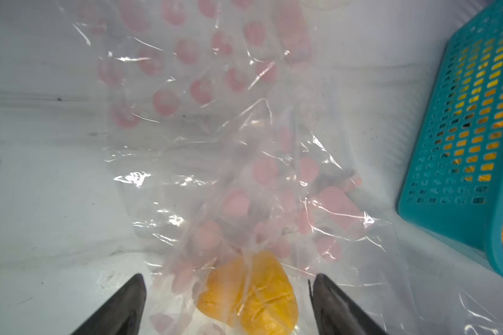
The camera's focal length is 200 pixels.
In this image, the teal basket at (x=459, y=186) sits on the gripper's right.
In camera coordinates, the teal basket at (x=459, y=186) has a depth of 20.1 cm.
